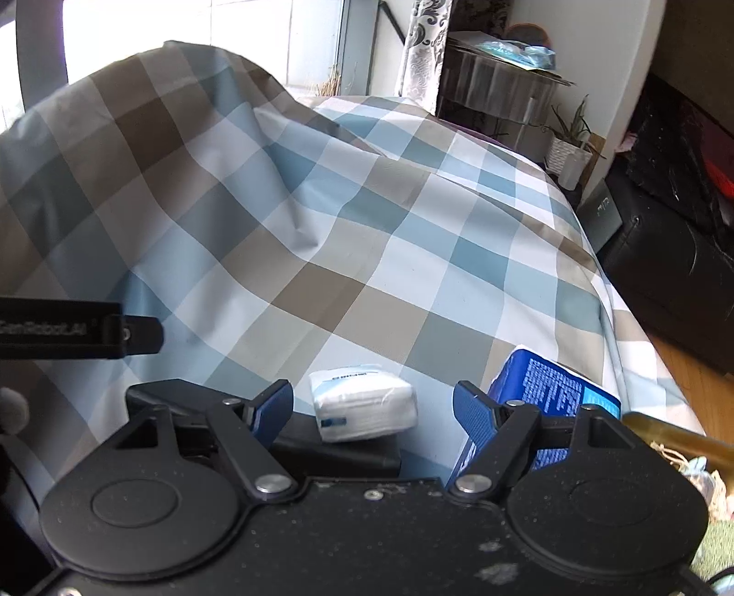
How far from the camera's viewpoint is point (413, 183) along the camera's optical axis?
37.9 cm

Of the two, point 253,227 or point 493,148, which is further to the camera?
point 493,148

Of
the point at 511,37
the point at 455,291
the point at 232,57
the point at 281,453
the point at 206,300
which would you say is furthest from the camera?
the point at 511,37

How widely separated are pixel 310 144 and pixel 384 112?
24.5 centimetres

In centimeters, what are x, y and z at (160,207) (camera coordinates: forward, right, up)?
(26.7, -20.3, 8.9)

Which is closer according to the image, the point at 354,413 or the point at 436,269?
the point at 354,413

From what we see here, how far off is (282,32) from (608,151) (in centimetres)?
250.9

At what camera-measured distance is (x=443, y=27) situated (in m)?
0.60

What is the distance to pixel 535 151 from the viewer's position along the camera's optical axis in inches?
38.23

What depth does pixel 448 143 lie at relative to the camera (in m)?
0.54

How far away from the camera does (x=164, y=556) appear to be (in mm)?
32

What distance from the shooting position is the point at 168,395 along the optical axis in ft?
0.55

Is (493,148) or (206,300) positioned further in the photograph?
(493,148)

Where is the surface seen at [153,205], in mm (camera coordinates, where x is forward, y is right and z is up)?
(261, -208, 90)

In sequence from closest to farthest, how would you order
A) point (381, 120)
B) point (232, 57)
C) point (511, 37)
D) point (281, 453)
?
1. point (281, 453)
2. point (232, 57)
3. point (381, 120)
4. point (511, 37)

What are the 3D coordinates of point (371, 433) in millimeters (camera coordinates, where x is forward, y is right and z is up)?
(167, -2, -68)

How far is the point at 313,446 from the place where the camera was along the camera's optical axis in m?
0.16

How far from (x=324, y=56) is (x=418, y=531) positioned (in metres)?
2.81

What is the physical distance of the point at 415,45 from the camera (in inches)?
28.05

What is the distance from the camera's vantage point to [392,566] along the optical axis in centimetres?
3.8

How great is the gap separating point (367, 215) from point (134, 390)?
0.28 metres

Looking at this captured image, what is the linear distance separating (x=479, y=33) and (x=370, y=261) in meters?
0.86

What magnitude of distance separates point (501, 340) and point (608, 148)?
1.03m
